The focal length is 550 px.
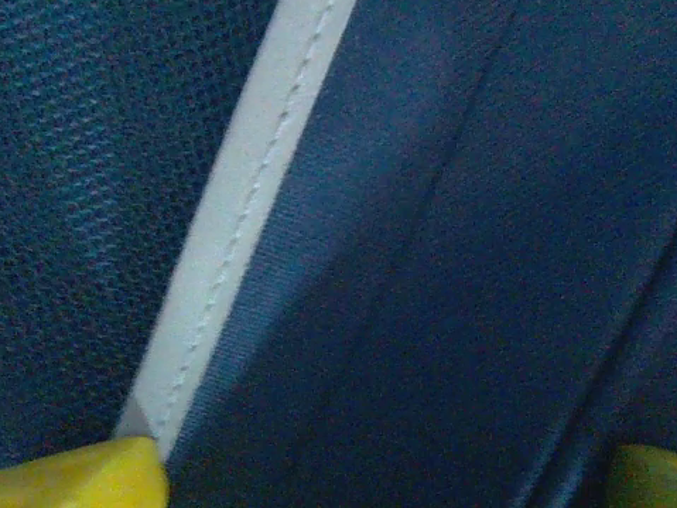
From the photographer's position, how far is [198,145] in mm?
98

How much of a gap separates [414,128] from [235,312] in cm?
4.4

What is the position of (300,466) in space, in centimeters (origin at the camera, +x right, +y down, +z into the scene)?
(-0.7, 3.8, 9.8)

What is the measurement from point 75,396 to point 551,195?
0.299 ft

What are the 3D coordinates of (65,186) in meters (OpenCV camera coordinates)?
(-0.047, -0.012, 0.099)

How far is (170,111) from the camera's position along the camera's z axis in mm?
98

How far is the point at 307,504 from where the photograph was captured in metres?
0.098

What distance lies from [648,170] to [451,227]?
0.034m

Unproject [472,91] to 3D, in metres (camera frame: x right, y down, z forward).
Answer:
(0.023, -0.027, 0.092)

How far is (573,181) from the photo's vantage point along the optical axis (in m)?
0.091

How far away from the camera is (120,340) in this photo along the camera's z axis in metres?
0.100

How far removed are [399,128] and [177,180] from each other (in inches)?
1.56

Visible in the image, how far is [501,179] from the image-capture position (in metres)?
0.092

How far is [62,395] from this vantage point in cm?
10.1

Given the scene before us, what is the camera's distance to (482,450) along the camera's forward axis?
0.093 meters

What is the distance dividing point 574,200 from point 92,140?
83mm

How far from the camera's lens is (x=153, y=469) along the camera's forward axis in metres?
0.094

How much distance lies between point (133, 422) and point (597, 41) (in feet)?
0.333
